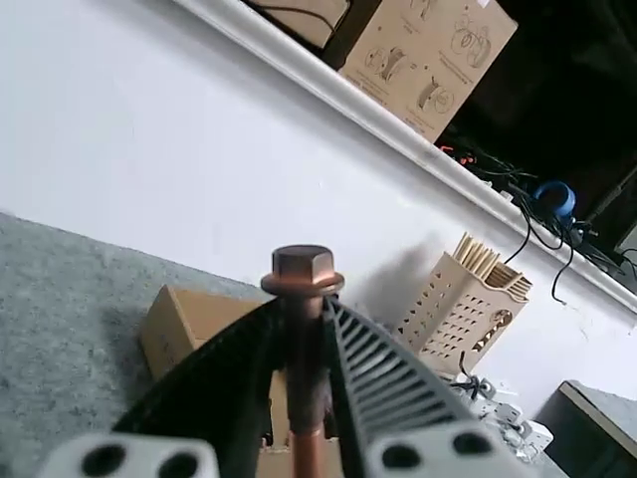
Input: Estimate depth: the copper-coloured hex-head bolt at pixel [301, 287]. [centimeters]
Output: 11.3 centimetres
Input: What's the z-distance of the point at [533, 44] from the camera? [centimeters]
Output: 89.6 centimetres
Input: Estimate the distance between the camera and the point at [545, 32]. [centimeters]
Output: 89.4 centimetres
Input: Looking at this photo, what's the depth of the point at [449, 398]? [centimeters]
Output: 8.7 centimetres
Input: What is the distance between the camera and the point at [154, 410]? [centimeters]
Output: 8.7 centimetres
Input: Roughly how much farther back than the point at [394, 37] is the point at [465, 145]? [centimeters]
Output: 19.6 centimetres
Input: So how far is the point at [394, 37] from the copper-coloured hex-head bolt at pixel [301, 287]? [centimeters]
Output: 50.5 centimetres
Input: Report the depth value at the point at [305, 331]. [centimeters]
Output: 11.5 centimetres
